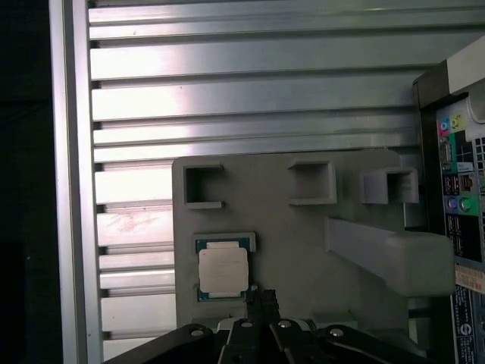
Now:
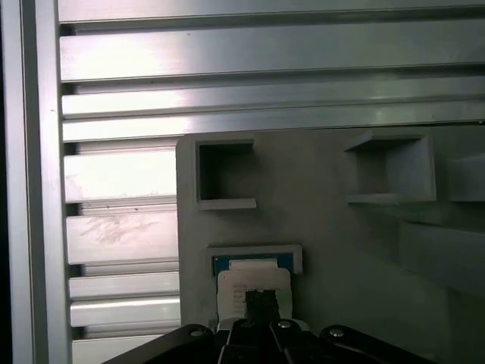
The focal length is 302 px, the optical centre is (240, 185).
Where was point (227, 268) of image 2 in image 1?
[205, 248]
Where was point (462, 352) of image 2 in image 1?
[367, 305]
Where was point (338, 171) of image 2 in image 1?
[282, 182]
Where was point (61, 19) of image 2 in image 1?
[92, 77]
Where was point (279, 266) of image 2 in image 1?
[240, 246]
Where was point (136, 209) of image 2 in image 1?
[144, 208]
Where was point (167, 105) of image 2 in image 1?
[166, 136]
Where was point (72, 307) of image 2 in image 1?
[101, 275]
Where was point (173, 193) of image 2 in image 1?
[170, 198]
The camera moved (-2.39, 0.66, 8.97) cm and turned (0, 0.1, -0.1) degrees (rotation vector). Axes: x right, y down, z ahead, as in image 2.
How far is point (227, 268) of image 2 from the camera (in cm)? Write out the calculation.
Same point in image 1: (205, 248)
Lens distortion: small
Without the rotation = (205, 248) rotated by (0, -0.1, 0.1) degrees = (204, 248)
Disparity in x = 204 - 227 = -23 px
Pixels from centre = 204 - 240 = -36 px
Depth = (focal length · move right - pixels from centre · move ahead) / disparity = (302 · (-2.39) - (-36) · 8.97) / (-23) = (-721.78 - (-322.92)) / (-23) = -398.86 / (-23) = 17.3 cm
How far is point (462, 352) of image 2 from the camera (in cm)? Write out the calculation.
Same point in image 1: (367, 305)
Lens distortion: small
Without the rotation = (367, 305) rotated by (0, -0.1, 0.1) degrees = (366, 305)
Disparity in x = 366 - 462 = -96 px
Pixels from centre = 366 - 240 = 126 px
Depth = (focal length · move right - pixels from centre · move ahead) / disparity = (302 · (-2.39) - 126 · 8.97) / (-96) = (-721.78 - 1130.22) / (-96) = -1852 / (-96) = 19.3 cm
